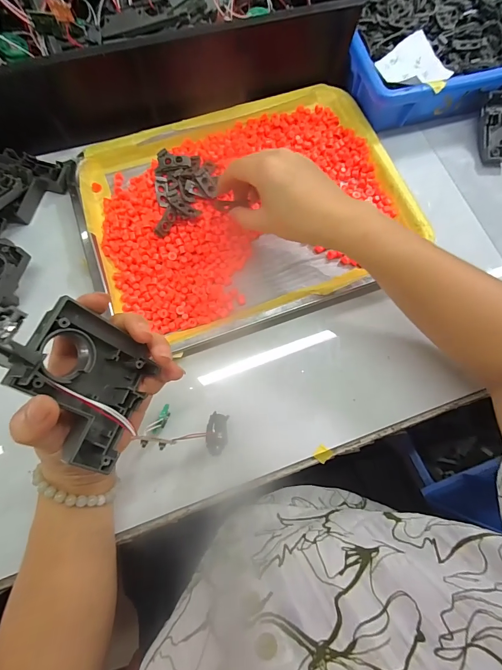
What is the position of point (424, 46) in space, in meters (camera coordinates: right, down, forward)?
(0.205, -0.343, 0.396)

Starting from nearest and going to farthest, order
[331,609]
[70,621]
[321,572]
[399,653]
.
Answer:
[399,653] → [331,609] → [321,572] → [70,621]

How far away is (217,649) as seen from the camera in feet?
0.671

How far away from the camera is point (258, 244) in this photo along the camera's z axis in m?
0.363

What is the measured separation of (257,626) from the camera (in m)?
0.207

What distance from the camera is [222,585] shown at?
24.5 centimetres

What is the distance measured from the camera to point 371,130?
0.393 m

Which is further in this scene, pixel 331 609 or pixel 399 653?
pixel 331 609

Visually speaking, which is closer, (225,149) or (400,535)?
(400,535)

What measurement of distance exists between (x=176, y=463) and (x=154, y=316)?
0.143 meters

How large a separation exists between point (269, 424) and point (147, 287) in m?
0.186

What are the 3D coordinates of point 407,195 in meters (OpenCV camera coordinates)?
(0.170, -0.152, 0.366)

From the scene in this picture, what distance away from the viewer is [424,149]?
0.420 meters

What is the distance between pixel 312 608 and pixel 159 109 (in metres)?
0.485

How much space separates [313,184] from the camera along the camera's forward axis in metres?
0.264

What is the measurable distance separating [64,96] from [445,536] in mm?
523

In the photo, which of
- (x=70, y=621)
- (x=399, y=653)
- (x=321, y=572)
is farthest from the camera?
(x=70, y=621)

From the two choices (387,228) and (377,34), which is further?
(377,34)

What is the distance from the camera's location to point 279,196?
0.267 m

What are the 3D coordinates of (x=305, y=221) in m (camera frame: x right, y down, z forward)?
(0.043, -0.091, 0.269)

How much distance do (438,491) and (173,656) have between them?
2.022 feet

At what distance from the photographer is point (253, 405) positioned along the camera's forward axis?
338 mm

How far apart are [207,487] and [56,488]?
0.405ft
